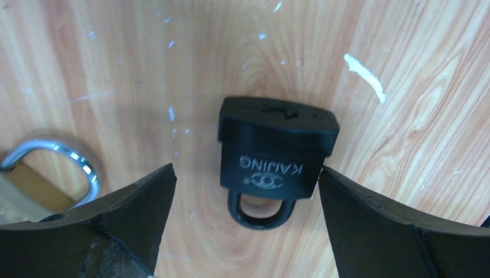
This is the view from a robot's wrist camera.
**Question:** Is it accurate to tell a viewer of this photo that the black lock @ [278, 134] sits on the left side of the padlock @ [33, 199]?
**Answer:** No

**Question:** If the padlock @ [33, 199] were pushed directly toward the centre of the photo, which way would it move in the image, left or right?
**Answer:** Right

